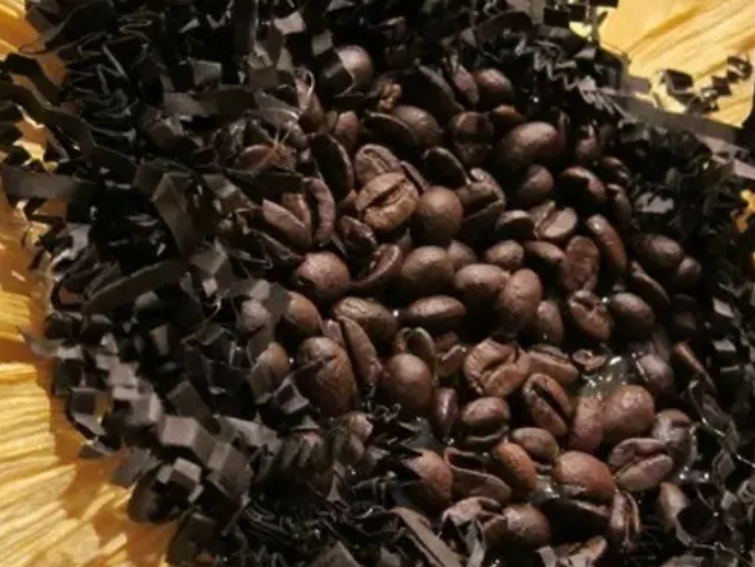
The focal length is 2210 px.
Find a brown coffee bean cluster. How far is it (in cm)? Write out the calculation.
Location: (483, 306)
Edges: (310, 91), (660, 523)
Size in the image = √((660 − 310)² + (523 − 91)²) = 556 px
Real size ≈ 8.5 cm
Depth = focal length × real size ÷ size in the image = 2210 × 8.5 ÷ 556 = 33.8 cm
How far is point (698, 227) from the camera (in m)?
0.36
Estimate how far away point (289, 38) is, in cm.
33.7
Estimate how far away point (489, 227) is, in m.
0.35
